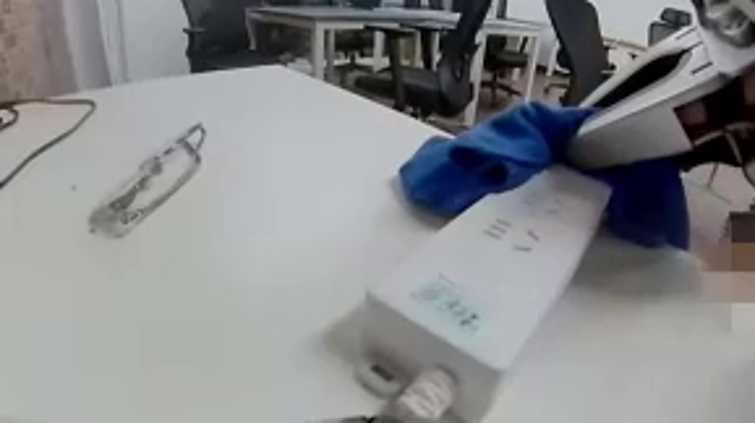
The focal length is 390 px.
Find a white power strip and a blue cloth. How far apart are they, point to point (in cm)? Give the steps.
White power strip: at (468, 301), depth: about 12.8 cm
Blue cloth: at (497, 155), depth: about 20.6 cm
Difference in the image plane: about 7.3 cm
Depth difference = 20.6 - 12.8 = 7.8 cm
Total distance = sqrt(difference in the image plane^2 + depth difference^2) = sqrt(7.3^2 + 7.8^2) = 10.7 cm
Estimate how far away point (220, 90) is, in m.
0.498
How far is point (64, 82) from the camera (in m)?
2.087
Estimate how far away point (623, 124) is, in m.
0.184
